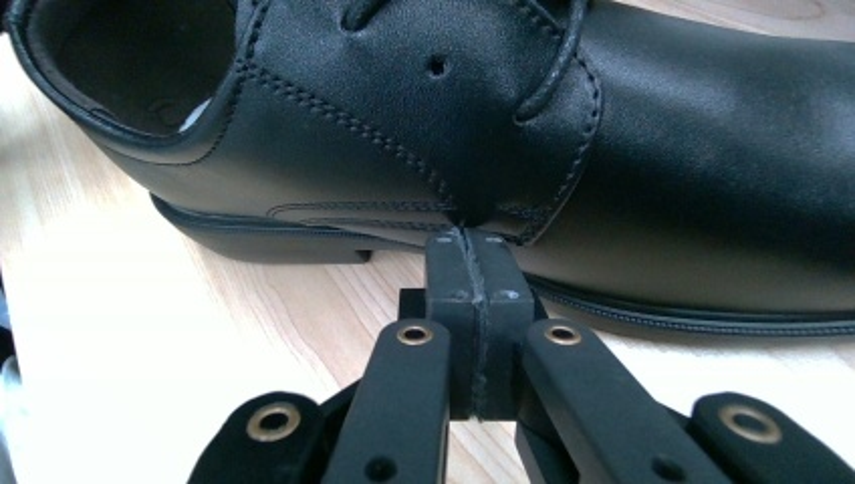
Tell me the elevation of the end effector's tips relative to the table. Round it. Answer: 5 cm.
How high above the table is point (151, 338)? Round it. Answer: 0 cm.
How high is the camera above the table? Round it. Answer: 15 cm.
